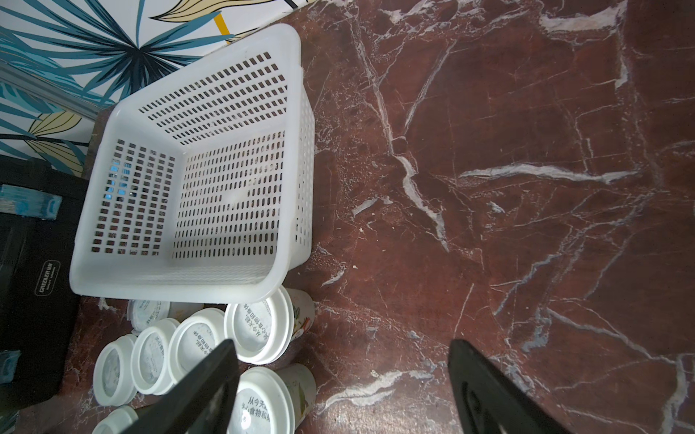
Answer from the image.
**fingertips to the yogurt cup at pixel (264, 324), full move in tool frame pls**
75 mm to the left, 105 mm down and 101 mm forward

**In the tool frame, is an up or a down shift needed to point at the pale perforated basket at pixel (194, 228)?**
Down

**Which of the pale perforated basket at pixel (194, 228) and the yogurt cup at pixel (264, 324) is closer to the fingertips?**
The yogurt cup

